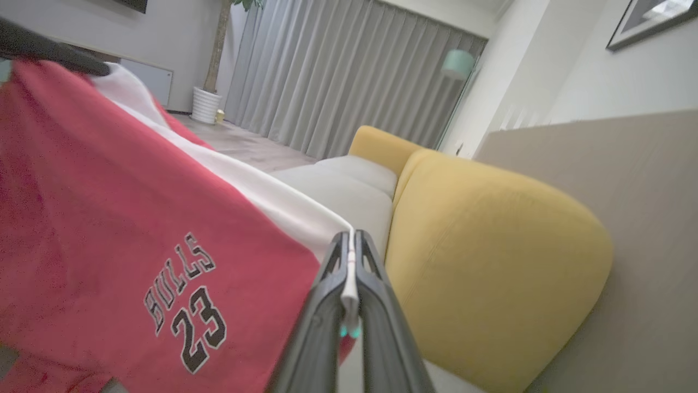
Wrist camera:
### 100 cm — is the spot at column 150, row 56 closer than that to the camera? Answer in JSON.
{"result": false}

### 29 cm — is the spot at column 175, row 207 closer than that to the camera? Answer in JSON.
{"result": true}

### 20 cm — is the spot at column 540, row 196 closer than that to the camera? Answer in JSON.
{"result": false}

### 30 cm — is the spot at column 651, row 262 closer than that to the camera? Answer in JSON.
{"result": false}

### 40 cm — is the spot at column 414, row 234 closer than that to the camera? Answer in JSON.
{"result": false}

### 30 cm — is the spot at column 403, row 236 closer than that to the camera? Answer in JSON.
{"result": false}

